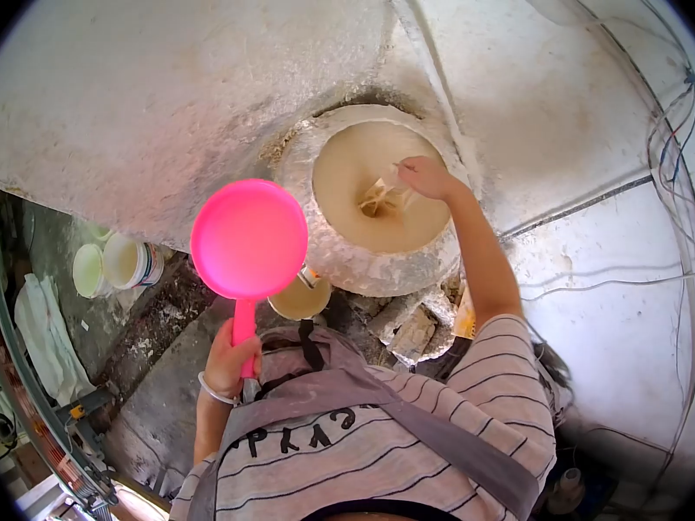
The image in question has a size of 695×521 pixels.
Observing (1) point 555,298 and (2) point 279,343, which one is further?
(1) point 555,298

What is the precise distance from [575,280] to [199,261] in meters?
0.932

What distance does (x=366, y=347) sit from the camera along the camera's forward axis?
134.4cm

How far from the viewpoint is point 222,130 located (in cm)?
41.8

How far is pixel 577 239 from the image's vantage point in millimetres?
501

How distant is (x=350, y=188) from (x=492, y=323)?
0.558 metres

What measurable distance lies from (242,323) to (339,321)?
104.6 centimetres

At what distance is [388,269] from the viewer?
58.4 cm

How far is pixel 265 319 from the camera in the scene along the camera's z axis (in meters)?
1.284

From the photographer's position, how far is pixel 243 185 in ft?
1.229

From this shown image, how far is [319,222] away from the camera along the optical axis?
563 millimetres

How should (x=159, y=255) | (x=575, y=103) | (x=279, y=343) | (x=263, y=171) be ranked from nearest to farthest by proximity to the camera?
1. (x=575, y=103)
2. (x=279, y=343)
3. (x=263, y=171)
4. (x=159, y=255)

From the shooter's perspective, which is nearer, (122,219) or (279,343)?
(122,219)

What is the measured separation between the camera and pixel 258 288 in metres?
0.372

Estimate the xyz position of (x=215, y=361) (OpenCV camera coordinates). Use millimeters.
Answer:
(-174, 132, 305)

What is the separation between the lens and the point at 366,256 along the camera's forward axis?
1.872 feet

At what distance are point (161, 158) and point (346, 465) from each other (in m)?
0.487

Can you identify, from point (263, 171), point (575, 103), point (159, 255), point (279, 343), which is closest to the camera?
point (575, 103)

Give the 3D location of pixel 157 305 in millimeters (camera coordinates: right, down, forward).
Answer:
(-1102, 258, 1257)

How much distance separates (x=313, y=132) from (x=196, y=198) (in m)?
0.323

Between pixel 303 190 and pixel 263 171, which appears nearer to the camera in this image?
pixel 303 190

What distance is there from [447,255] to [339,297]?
2.676 feet

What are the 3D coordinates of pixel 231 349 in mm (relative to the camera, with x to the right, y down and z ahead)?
(-153, 117, 316)
